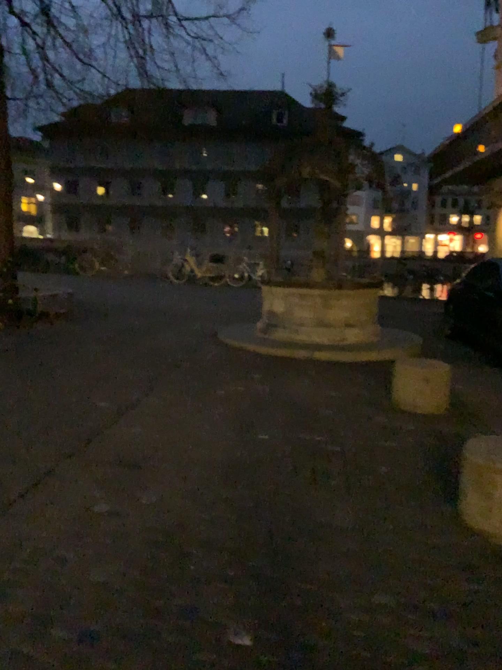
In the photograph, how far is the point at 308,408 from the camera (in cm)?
481

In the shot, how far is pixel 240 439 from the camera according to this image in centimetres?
396

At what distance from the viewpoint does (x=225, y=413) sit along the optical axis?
14.9 ft

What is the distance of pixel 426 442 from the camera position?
4078 mm

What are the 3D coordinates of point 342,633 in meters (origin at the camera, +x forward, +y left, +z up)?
(1.96, -0.32, -1.07)

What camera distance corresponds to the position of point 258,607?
208cm

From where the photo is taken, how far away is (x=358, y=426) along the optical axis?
172 inches

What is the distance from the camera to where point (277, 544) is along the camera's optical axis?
2549mm

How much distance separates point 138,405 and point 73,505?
5.90 feet

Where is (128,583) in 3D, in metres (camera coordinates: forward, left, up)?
(2.19, 0.48, -1.00)

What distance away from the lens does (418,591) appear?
7.31 feet

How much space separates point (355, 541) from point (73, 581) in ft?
4.12

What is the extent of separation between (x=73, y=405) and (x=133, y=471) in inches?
55.6

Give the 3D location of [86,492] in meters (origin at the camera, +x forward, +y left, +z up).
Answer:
(2.99, 0.87, -0.88)

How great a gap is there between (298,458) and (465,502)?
117cm

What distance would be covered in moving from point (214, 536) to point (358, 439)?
177cm

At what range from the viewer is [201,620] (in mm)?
1995
